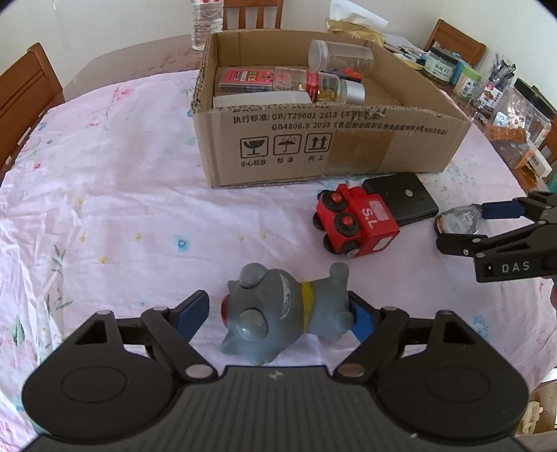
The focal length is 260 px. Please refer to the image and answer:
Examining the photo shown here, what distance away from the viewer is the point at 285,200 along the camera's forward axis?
0.208 metres

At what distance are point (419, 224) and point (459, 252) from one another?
0.050 meters

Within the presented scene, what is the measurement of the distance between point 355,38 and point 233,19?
93.5 cm

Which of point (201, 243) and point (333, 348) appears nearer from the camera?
point (333, 348)

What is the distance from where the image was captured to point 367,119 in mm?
170

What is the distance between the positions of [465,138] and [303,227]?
0.331 m

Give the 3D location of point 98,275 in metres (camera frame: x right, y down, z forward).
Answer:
(-0.133, 0.032, 0.159)

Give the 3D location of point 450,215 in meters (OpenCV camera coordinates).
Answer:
(0.165, -0.017, 0.205)

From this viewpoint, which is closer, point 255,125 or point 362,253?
point 255,125

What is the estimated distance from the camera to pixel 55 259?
0.518ft

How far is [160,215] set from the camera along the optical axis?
0.192 metres

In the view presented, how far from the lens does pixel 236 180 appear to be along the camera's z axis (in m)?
0.204

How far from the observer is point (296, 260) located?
0.182 meters

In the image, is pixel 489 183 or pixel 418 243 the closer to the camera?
pixel 418 243

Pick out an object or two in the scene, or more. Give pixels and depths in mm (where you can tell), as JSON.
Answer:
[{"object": "open cardboard box", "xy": [331, 138], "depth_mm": 183}, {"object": "red toy train car", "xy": [354, 222], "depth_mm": 170}, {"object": "grey toy dog", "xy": [285, 309], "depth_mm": 119}, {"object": "pink floral cloth", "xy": [104, 173], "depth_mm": 208}, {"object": "water bottle", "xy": [205, 21]}, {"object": "flat black box", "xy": [400, 200], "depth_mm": 209}]

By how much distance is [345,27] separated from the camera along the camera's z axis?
409 mm

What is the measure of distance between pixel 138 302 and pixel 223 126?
13.1cm

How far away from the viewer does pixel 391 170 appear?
0.736ft
